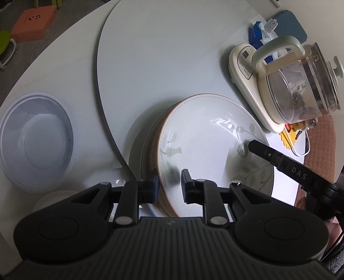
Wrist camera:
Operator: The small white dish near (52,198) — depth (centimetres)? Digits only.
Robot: 13.6
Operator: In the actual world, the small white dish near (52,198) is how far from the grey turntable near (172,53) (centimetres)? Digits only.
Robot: 29.3
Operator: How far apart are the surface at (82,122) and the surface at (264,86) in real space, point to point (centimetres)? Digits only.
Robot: 34.8
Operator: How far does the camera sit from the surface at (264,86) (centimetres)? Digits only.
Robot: 29.4
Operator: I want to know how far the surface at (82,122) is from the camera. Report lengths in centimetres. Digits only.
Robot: 20.7
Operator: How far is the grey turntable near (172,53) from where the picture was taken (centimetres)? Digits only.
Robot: 27.0
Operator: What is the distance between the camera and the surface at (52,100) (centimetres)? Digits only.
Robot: 15.8
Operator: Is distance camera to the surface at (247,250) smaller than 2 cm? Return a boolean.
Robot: false
